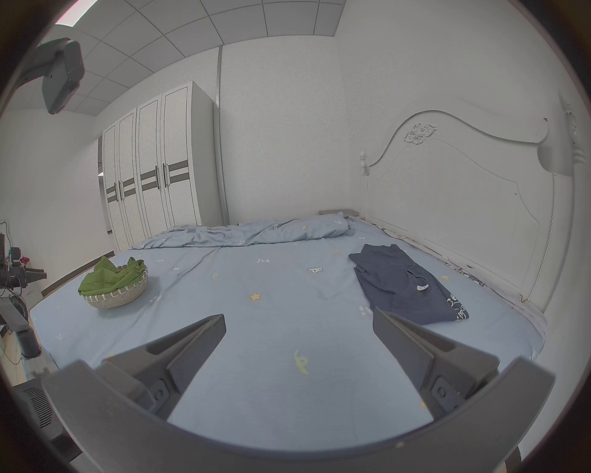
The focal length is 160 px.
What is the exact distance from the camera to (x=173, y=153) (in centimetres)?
120.6

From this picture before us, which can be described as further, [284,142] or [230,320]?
[284,142]

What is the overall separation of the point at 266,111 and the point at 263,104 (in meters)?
0.102

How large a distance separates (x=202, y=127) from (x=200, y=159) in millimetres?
380

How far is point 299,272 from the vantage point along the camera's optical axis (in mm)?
555

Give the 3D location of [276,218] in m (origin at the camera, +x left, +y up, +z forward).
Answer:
(0.216, 0.224, 1.921)

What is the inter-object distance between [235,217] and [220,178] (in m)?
0.518

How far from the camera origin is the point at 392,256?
0.588 m

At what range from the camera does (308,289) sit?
1.487 ft

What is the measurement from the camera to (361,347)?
0.252 m

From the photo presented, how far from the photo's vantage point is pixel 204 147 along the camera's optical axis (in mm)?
1437

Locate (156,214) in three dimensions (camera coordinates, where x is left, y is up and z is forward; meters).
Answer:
(1.489, 0.248, 1.376)

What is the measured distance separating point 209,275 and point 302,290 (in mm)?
362

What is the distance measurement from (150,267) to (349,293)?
0.893m

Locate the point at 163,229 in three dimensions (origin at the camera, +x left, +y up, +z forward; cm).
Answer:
(142.7, 8.4, 142.9)

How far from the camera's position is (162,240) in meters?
0.936

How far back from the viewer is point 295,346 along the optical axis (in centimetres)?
27.1

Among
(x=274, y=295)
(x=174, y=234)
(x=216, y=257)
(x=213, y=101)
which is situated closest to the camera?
(x=274, y=295)

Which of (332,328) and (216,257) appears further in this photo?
(216,257)

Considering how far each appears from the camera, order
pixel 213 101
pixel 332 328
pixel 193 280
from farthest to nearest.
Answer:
pixel 213 101
pixel 193 280
pixel 332 328

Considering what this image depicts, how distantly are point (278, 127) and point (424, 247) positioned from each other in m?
1.831

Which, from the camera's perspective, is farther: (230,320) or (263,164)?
(263,164)

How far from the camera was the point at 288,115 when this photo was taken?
1.575 m
